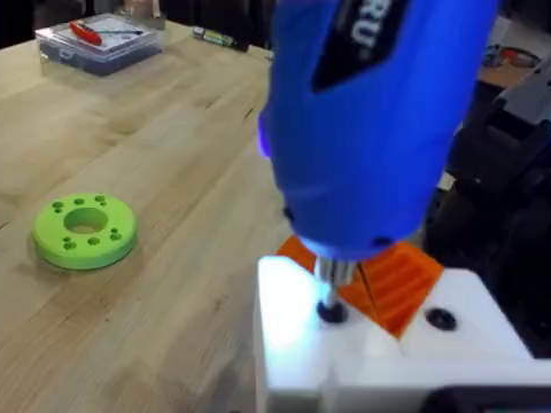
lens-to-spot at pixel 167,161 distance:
509mm
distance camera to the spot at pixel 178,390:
286mm
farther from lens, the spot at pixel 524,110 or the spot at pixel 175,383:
the spot at pixel 524,110
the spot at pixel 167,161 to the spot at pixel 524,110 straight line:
377mm
